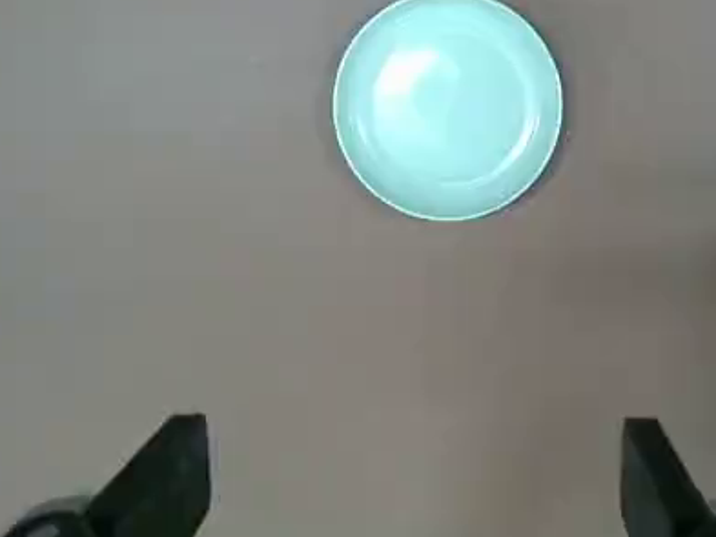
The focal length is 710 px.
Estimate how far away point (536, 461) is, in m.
0.68
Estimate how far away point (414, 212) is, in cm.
63.4
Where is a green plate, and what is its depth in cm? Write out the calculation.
Location: (447, 97)
Edges: (334, 105), (562, 105)
Apparent size = 562 - 334 = 228 px
Actual size ≈ 20.0 cm
Depth = focal length * actual size / apparent size = 710 * 20.0 / 228 = 62.3 cm
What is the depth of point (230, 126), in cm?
65.0
